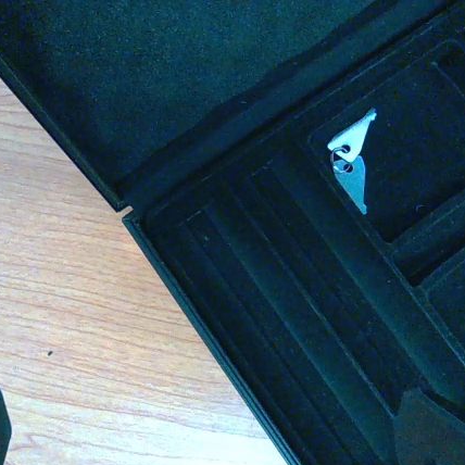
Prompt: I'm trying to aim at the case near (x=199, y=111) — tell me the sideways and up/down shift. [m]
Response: left: 0.001 m, up: 0.053 m

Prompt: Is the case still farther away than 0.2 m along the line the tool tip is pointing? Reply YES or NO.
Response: NO

